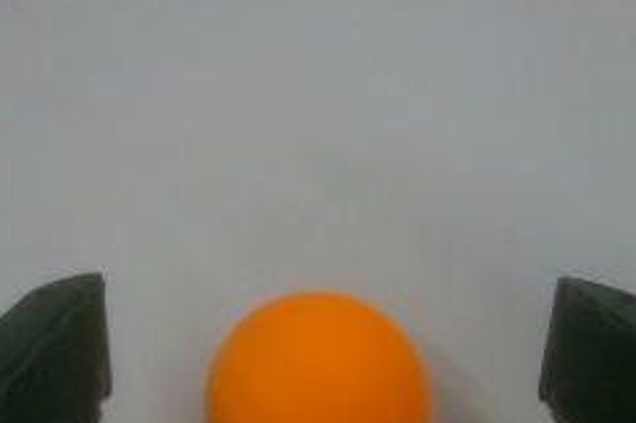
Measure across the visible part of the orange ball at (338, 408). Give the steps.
True size ≈ 3.9 cm
Edges: (206, 408), (429, 408)
Size in pixels = 429 - 206 = 223 px
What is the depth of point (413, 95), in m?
0.189
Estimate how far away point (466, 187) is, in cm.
16.5
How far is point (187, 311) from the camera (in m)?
0.143
